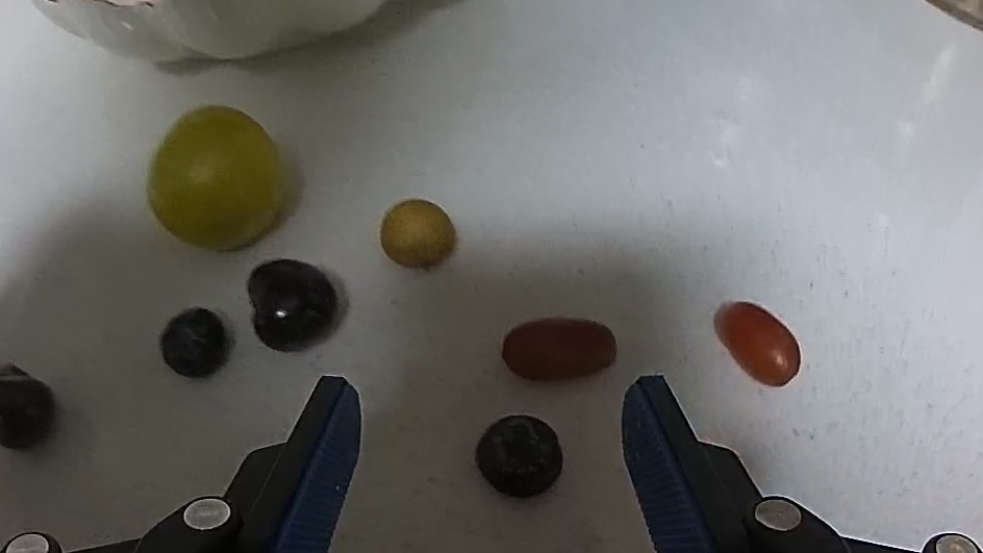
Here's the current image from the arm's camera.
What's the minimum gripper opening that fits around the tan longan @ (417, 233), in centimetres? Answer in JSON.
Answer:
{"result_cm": 2.4}
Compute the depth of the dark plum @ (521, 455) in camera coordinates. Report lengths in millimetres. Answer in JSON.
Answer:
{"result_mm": 151}
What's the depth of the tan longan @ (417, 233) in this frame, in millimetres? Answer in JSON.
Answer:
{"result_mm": 193}
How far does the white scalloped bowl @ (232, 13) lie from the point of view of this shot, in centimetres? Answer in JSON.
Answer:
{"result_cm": 22.5}
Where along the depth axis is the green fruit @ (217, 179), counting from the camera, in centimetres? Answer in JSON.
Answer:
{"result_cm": 18.4}
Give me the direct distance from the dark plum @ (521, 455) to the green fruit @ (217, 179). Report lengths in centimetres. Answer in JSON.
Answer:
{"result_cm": 12.0}
